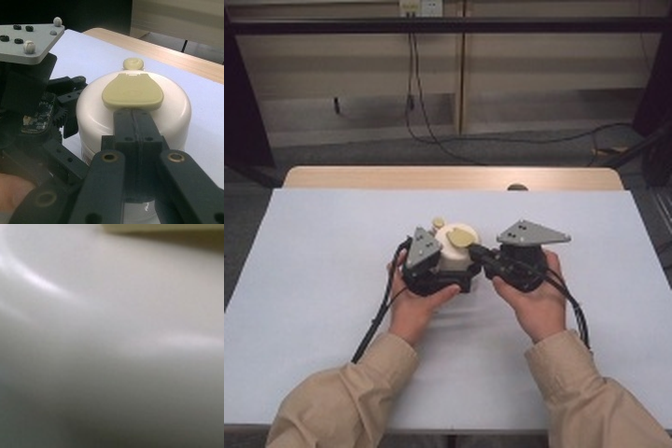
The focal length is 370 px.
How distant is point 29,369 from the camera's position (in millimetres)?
51

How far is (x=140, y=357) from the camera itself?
0.151 ft

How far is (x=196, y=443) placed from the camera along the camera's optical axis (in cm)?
4.4

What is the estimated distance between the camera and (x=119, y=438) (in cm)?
4.7

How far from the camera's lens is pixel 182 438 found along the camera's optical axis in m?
0.044

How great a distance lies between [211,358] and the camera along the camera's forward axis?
44 millimetres

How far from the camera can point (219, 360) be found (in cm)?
4.4

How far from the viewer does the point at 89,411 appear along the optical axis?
0.047 metres

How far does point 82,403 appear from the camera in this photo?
47mm

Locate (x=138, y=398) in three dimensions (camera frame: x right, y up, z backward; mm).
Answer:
(3, -8, -45)
